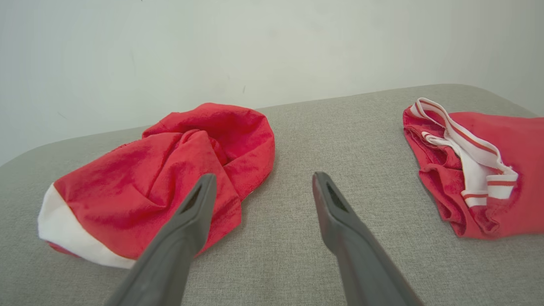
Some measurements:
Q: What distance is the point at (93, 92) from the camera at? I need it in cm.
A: 69.0 cm, roughly.
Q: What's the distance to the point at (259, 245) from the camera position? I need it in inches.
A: I'd estimate 8.2 in.
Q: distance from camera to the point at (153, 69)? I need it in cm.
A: Approximately 64.6 cm.
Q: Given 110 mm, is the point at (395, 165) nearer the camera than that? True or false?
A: False
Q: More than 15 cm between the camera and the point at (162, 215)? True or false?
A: True
